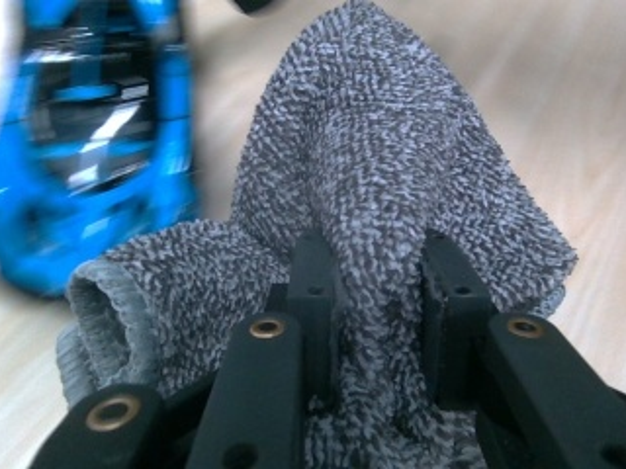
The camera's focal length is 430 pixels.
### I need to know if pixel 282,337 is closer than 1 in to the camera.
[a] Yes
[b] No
b

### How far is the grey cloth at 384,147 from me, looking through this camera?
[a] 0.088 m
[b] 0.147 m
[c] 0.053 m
a

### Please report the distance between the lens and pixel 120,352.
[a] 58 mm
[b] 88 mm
b

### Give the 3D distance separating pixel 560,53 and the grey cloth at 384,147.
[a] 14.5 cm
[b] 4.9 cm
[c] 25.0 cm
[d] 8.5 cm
c

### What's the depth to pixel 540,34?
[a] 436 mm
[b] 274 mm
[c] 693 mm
b

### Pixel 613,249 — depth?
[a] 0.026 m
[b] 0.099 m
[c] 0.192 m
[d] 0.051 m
c

